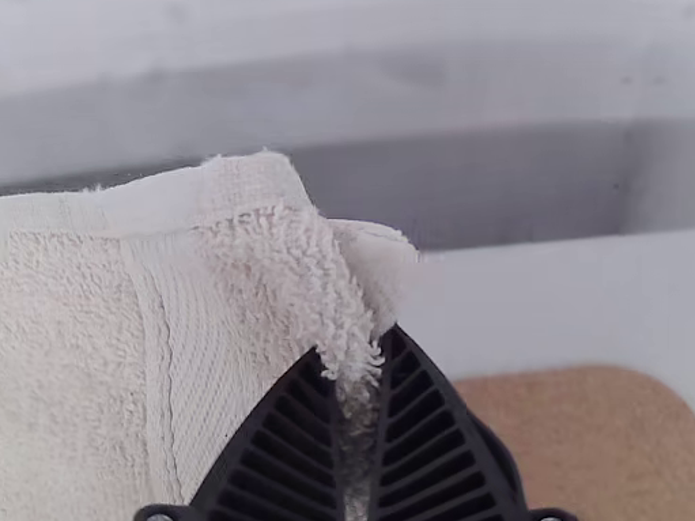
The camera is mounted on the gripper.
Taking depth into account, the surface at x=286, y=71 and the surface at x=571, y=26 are 223 millimetres apart.
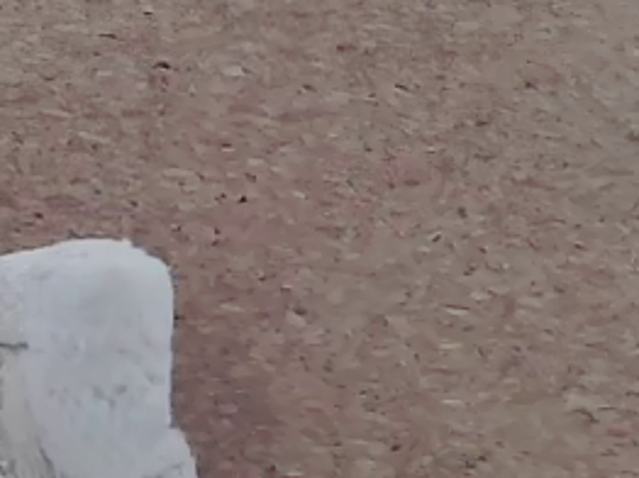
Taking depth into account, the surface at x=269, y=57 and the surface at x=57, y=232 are 28 millimetres apart.
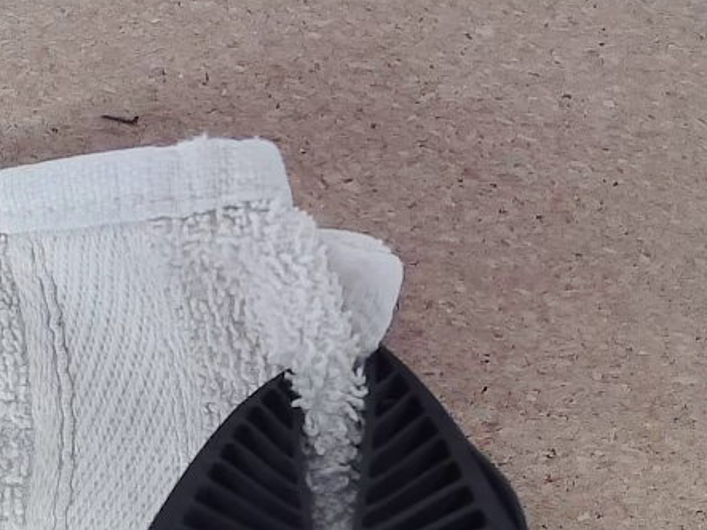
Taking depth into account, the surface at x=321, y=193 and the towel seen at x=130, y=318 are 34 millimetres apart.
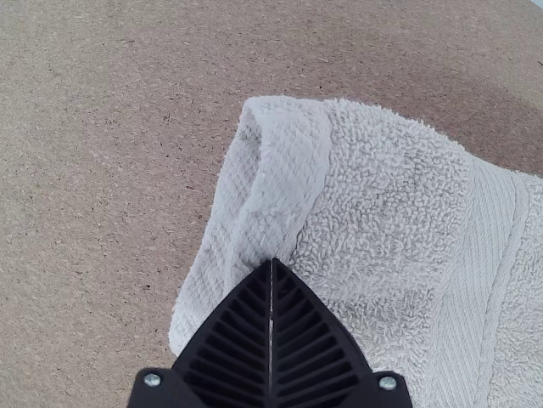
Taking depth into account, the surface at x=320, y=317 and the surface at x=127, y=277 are 76 millimetres apart.
